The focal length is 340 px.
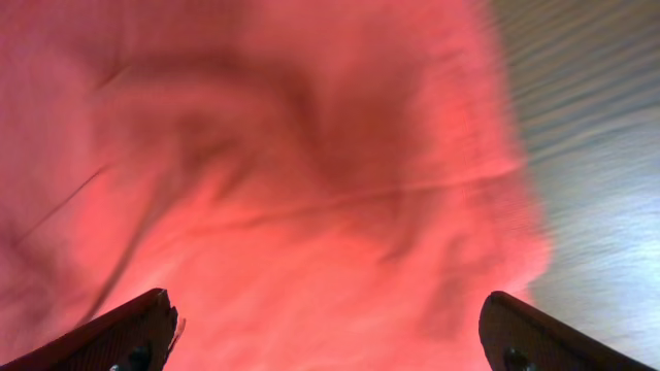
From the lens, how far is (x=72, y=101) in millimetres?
186

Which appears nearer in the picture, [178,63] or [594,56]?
[594,56]

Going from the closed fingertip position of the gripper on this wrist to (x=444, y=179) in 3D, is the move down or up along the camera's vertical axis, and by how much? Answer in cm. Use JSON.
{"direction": "up", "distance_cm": 3.7}

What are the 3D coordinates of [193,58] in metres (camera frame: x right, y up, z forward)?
(-0.063, 0.060, 0.157)

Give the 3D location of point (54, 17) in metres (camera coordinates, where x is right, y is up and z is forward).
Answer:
(-0.144, 0.088, 0.175)

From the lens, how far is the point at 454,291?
0.15m

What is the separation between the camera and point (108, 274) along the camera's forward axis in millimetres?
213

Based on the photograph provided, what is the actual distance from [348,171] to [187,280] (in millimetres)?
118

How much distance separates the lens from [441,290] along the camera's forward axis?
150 mm

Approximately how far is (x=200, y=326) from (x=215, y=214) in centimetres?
7.5

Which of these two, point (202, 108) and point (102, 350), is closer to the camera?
point (102, 350)

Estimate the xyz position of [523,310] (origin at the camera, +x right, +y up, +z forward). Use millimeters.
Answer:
(46, -30, 78)

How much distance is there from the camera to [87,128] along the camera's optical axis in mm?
187

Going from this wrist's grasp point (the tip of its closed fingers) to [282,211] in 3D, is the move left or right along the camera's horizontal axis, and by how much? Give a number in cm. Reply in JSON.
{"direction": "left", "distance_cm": 2.2}

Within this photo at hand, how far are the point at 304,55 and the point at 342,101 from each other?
0.03 m

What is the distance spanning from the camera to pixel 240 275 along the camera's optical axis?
180 millimetres

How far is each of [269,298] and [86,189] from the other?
0.13 metres

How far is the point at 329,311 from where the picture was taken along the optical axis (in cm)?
17.0

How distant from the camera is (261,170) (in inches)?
6.31

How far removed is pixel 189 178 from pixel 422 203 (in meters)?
0.12

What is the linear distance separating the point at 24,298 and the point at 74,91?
17.5 cm

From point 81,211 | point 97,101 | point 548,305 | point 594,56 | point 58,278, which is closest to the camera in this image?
point 594,56

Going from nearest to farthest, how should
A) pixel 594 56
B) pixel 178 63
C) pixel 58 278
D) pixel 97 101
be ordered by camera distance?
pixel 594 56 < pixel 178 63 < pixel 97 101 < pixel 58 278

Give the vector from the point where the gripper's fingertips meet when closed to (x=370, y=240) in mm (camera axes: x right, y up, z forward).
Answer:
(20, 9, 59)

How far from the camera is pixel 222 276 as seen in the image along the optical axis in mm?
184

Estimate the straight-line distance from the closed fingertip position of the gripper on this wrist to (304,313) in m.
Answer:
0.09

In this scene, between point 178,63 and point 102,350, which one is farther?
point 178,63
